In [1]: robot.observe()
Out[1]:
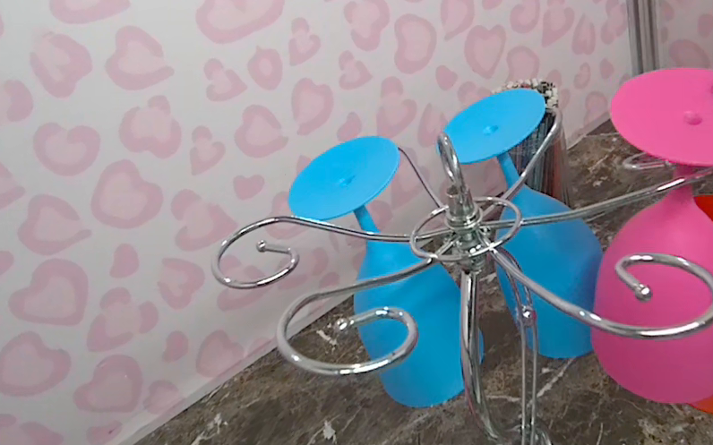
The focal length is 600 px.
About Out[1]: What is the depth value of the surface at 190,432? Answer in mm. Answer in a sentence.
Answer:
The surface at 190,432 is at a depth of 721mm.
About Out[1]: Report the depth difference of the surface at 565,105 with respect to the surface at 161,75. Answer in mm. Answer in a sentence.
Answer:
Subtracting the depth of the surface at 161,75 from that of the surface at 565,105 gives 278mm.
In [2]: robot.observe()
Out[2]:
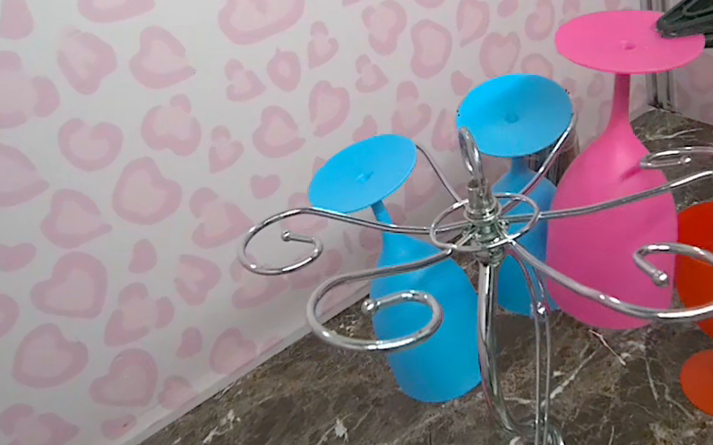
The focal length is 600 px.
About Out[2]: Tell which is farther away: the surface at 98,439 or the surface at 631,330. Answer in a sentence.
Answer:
Checking the surface at 98,439 against the surface at 631,330, the farther from the camera turns out to be the surface at 98,439.
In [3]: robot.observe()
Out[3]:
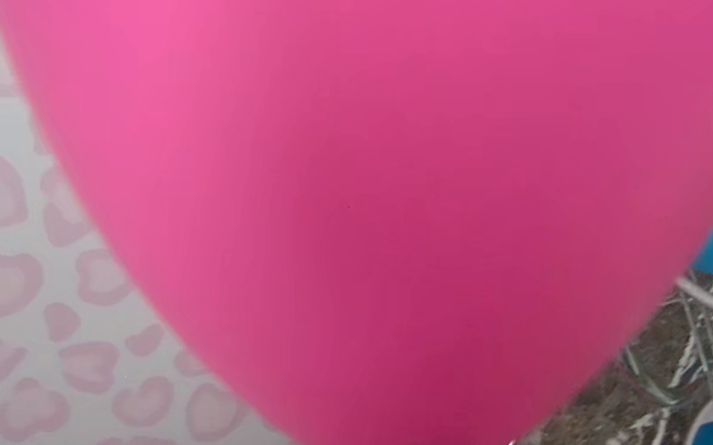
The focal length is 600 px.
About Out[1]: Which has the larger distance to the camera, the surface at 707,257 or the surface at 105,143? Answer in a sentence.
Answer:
Between the surface at 707,257 and the surface at 105,143, the object deeper in the scene is the surface at 105,143.
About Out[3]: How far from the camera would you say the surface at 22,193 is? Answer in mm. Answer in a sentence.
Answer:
The estimated depth of the surface at 22,193 from the camera is 588mm.
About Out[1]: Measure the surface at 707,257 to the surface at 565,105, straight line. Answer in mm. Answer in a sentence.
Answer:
The direct distance between the surface at 707,257 and the surface at 565,105 works out to 670mm.
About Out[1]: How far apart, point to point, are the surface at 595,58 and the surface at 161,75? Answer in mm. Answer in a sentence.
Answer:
Measured point to point, the surface at 595,58 and the surface at 161,75 are 660mm apart.
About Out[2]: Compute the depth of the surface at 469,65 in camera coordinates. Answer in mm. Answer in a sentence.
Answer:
In camera coordinates, the surface at 469,65 has a depth of 816mm.
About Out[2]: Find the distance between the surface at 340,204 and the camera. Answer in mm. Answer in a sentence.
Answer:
Looking through the camera, the surface at 340,204 is about 369mm away.
